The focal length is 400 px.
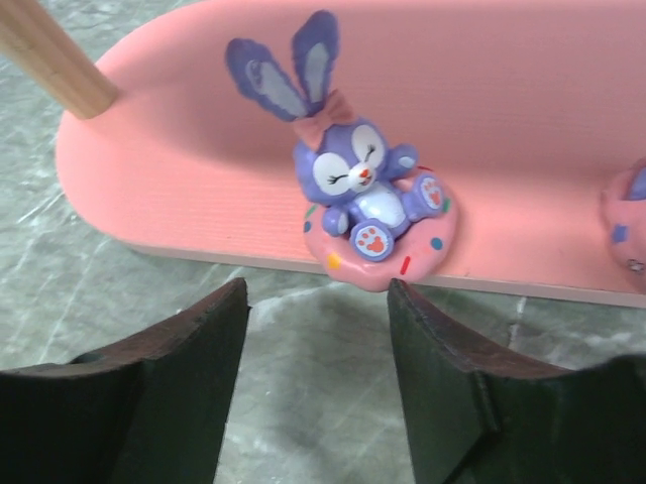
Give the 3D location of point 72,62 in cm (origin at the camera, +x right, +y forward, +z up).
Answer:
(-13.7, 20.8, 9.5)

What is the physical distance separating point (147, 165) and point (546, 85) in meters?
0.208

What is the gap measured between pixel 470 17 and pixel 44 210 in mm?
281

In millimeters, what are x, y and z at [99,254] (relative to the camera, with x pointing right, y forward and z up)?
(-135, 229, -8)

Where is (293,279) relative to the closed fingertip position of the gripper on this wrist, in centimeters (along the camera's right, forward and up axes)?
(-1.4, 5.5, -0.2)

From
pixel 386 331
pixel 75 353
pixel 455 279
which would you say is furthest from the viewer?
pixel 75 353

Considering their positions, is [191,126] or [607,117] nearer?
[607,117]

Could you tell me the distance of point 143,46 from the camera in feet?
0.820

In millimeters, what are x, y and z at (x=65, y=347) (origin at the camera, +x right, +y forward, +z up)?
(-142, 210, -57)

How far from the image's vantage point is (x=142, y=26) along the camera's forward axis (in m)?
0.257

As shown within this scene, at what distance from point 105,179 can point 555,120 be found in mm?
230

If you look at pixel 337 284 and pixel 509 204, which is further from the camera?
pixel 337 284

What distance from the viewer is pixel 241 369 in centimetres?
19.0

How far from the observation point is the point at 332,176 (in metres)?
0.140

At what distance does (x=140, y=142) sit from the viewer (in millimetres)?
220

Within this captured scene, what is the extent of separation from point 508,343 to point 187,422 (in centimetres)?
14.1

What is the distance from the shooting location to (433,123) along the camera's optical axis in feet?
0.636

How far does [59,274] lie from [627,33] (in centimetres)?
33.2

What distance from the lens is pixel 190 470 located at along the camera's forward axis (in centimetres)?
9.3

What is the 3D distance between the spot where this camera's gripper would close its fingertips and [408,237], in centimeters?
4.0

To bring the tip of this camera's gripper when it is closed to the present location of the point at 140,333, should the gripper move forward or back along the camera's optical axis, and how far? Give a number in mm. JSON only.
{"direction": "back", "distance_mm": 56}

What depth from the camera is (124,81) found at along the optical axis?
0.790 feet

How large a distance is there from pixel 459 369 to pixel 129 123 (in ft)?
0.751

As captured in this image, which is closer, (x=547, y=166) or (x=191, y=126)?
(x=547, y=166)

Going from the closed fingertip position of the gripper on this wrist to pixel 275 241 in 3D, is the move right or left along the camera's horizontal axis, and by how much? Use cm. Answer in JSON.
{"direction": "left", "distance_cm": 2.0}

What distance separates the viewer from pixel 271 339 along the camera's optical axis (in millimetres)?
194

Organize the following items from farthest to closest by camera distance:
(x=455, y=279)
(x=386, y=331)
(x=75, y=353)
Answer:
(x=75, y=353) → (x=386, y=331) → (x=455, y=279)
